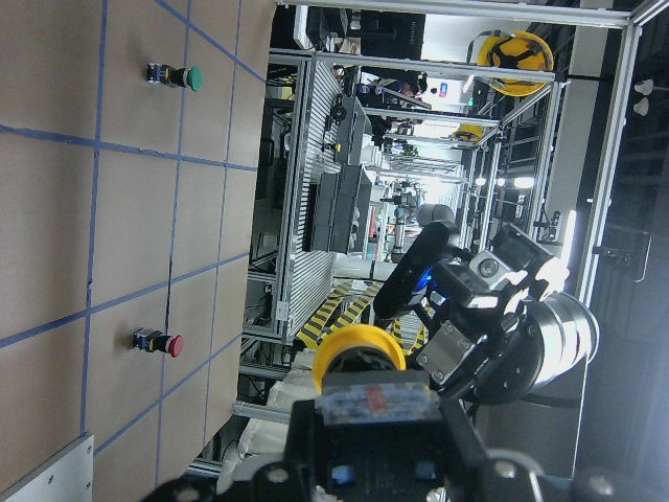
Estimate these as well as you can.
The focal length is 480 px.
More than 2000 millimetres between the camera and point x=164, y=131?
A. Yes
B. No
B

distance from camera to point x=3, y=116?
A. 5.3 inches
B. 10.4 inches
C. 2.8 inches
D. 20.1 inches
D

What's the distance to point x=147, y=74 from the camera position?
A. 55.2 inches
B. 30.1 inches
B

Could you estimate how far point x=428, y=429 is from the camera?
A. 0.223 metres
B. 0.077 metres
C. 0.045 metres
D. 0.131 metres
D

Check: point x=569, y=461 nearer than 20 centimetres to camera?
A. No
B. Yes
A

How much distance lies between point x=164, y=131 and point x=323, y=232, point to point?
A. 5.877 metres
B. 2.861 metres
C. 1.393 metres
C

